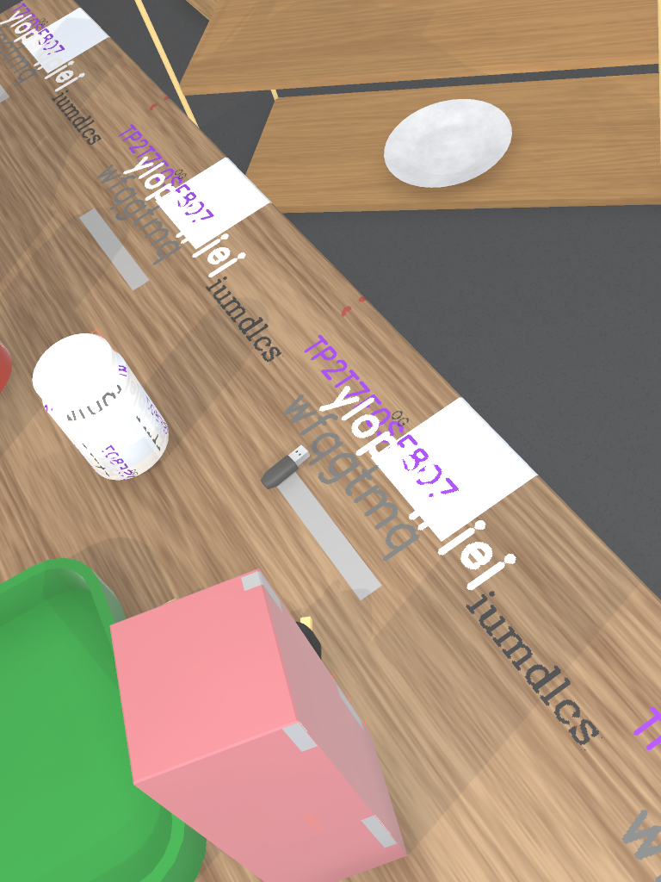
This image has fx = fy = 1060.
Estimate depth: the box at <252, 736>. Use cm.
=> 39.9
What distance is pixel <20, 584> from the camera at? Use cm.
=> 68.6
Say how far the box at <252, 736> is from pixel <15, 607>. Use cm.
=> 35.1
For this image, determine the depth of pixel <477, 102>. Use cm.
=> 188.8
